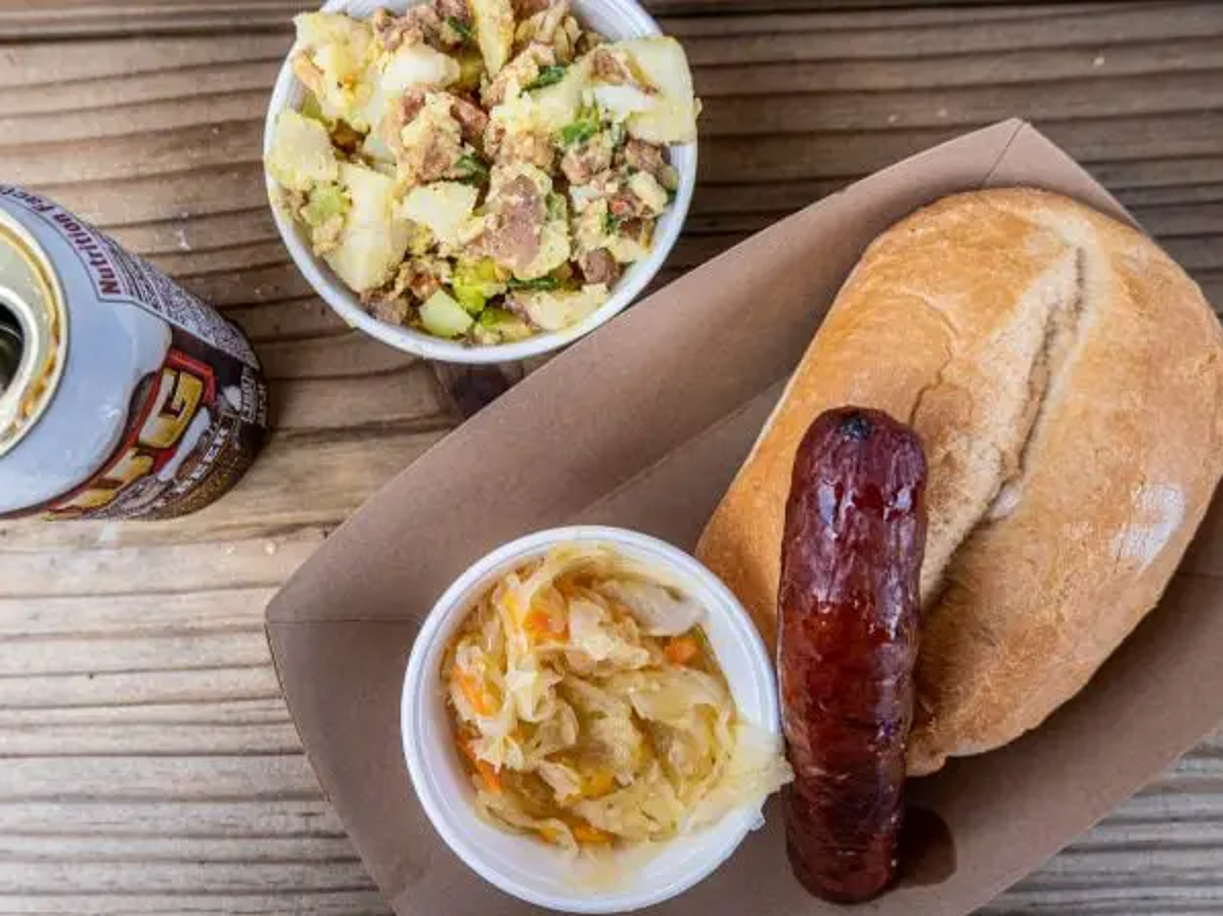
Prompt: What gripper opening do I need for the crusty bun seen at x=1013, y=446? [cm] Number only.
Response: 9.3

